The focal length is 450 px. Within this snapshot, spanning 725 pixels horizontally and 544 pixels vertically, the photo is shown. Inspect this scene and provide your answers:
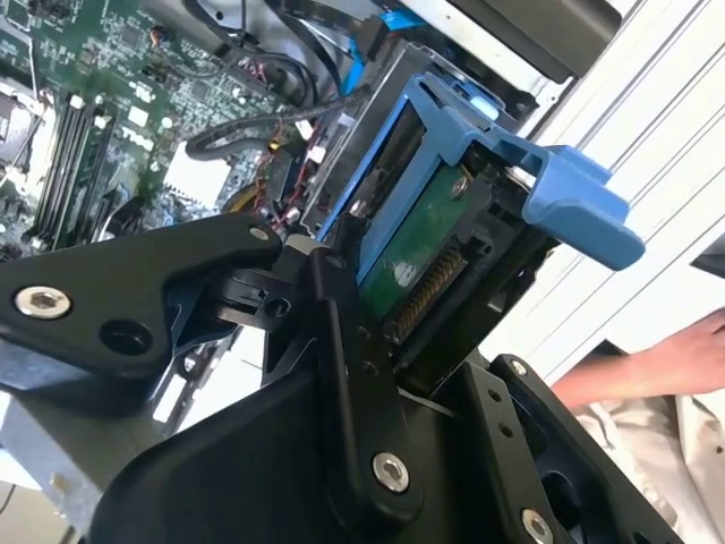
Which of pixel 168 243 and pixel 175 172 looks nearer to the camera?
pixel 168 243

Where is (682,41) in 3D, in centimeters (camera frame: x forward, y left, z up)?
(33.3, -24.2, 17.2)

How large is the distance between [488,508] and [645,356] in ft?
2.22

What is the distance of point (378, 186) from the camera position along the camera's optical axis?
157mm

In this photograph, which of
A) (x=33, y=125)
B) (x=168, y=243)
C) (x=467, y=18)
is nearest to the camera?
(x=168, y=243)

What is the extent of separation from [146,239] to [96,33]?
34.4 cm

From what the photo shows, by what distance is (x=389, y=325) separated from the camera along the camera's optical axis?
0.11 m

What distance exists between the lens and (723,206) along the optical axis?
398 mm

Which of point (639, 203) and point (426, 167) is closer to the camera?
point (426, 167)

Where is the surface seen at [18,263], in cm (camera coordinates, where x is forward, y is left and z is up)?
(6.8, 5.2, 0.1)

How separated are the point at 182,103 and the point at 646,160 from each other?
39.0cm

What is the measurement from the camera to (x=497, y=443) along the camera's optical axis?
8.3cm

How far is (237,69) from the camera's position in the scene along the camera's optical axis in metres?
0.34

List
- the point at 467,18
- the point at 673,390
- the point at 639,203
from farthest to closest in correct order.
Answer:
the point at 673,390 → the point at 639,203 → the point at 467,18

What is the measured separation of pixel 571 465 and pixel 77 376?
0.10 m

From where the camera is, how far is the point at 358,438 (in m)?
0.07

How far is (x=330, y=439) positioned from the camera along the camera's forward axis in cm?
7.0

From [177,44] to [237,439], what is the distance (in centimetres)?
36.0

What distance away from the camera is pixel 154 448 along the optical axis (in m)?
0.06

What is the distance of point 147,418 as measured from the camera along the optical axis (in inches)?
2.72

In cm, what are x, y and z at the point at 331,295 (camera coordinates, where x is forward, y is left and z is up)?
(9.9, 0.6, -0.6)

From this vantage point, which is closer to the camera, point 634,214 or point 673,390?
point 634,214
